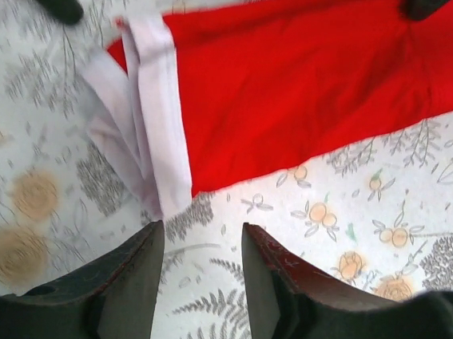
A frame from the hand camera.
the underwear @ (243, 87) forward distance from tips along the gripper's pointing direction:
9.4 cm
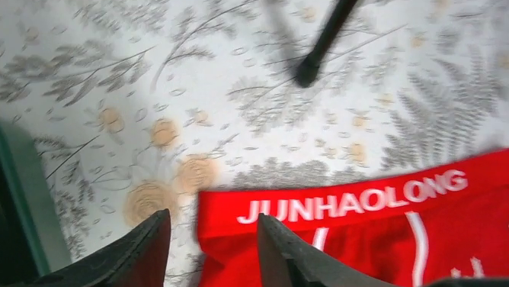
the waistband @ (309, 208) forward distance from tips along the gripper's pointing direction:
7.4 cm
